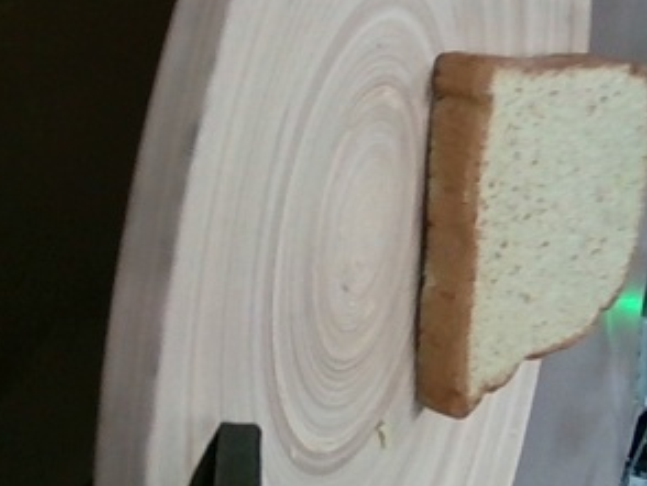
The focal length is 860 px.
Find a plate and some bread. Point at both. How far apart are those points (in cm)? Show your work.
Plate: at (366, 53), depth ≈ 20.1 cm
Bread: at (542, 218), depth ≈ 26.3 cm
Difference across the image ≈ 7.7 cm
Depth difference = 26.3 - 20.1 = 6.2 cm
Distance = √(difference across the image² + depth difference²) = √(7.7² + 6.2²) = 9.9 cm
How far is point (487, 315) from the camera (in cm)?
25.2
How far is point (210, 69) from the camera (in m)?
0.100
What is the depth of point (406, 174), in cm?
23.5
